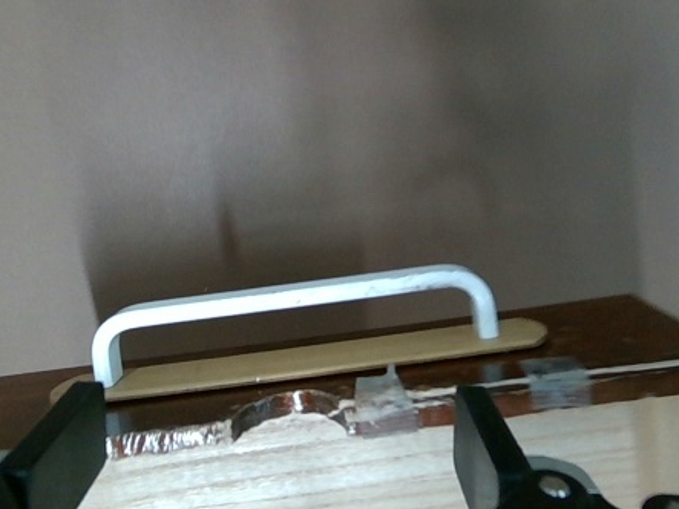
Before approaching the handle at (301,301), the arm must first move 0.3cm right and 0.3cm up.
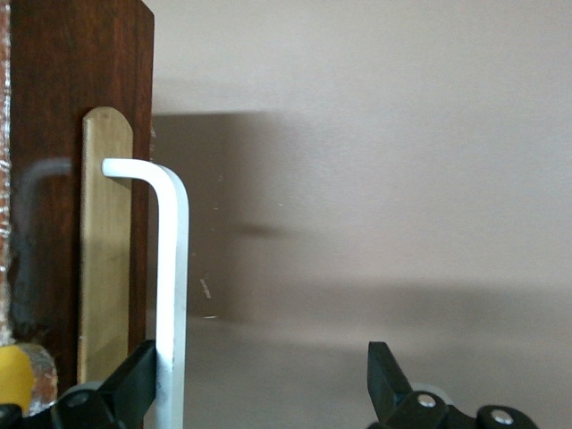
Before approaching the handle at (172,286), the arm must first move 3.6cm left and 3.8cm up.
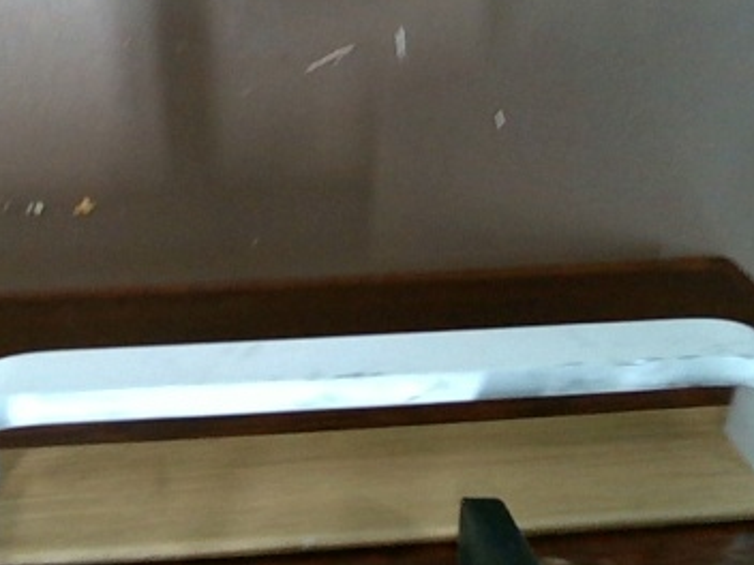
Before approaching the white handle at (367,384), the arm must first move 2.9cm right and 3.2cm up.
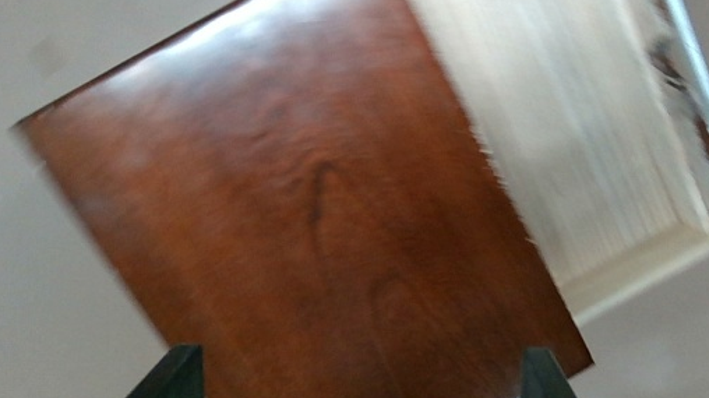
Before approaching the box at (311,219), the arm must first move 4.7cm left and 0.3cm up.
